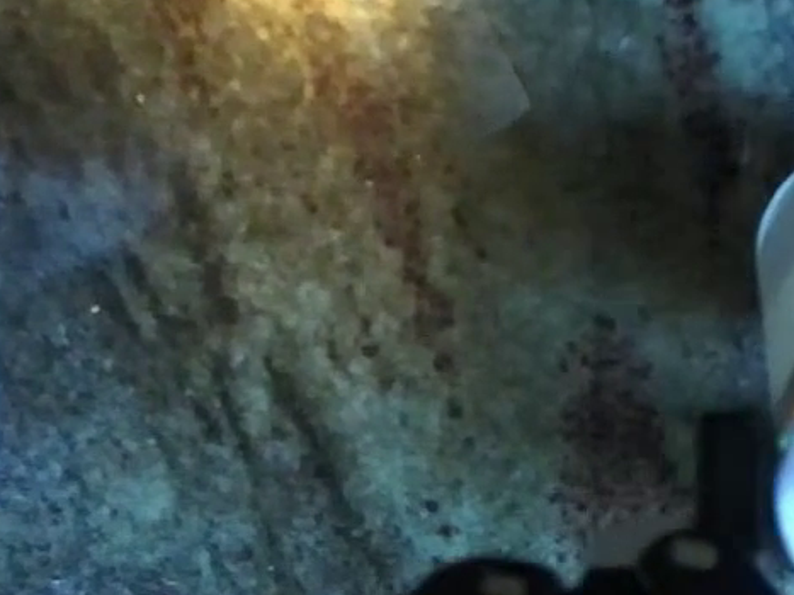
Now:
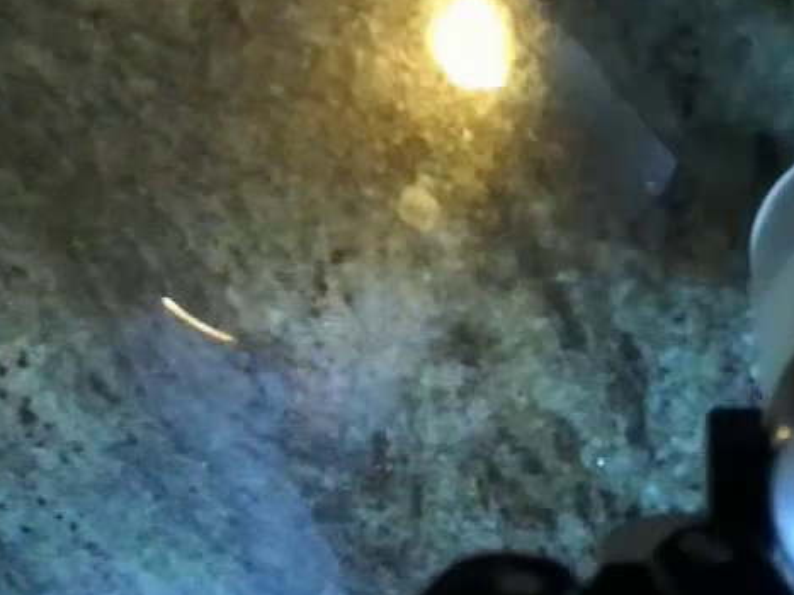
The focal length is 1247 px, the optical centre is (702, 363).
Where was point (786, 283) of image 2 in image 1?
moved
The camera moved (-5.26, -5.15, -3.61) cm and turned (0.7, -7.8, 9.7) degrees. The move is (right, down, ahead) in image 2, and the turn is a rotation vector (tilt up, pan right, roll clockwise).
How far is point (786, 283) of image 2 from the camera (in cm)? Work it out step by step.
Same point in image 1: it moved, so can't triangulate
Estimated depth ≈ 17.8 cm
